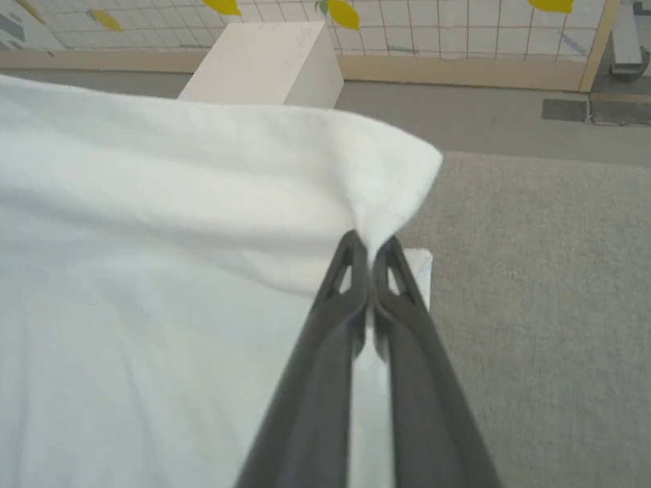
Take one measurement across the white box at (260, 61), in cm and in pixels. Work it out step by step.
Actual size ≈ 26.0 cm
Endpoints: (204, 59), (338, 65)
Size in pixels = √((338 - 204)² + (65 - 59)²) = 134 px
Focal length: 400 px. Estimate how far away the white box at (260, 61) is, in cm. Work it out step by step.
Depth = focal length × actual size / size in pixels = 400 × 26.0 / 134 = 77.6 cm
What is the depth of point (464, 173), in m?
0.25
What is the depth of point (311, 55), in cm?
71.5
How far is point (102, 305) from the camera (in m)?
0.23
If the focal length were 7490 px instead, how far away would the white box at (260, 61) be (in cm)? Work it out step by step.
Depth = focal length × actual size / size in pixels = 7490 × 26.0 / 134 = 1453.3 cm
